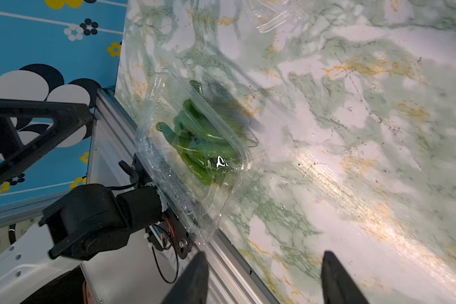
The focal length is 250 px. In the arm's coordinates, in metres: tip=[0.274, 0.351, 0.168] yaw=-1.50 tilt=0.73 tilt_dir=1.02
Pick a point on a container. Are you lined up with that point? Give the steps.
Container: pixel (193, 153)
Going straight down, the gripper lands at: (358, 178)
Error right in the image ≈ -0.198 m
Error up in the image ≈ 0.001 m
Image right, in the arm's axes = (cos(yaw), sin(yaw)) = (cos(-1.50), sin(-1.50)) = (0.071, -0.997)
Image up, in the arm's axes = (-sin(yaw), cos(yaw)) = (0.997, 0.071)
Move = error right · image right + error up · image up = -0.198 · (0.071, -0.997) + 0.001 · (0.997, 0.071) = (-0.013, 0.197) m
New position = tip + move = (0.274, 0.351) + (-0.013, 0.197) = (0.261, 0.548) m
Distance to move = √((-0.013)² + 0.197²) = 0.197 m
Lined up (within 0.02 m)? 0.197 ≥ 0.02, so no
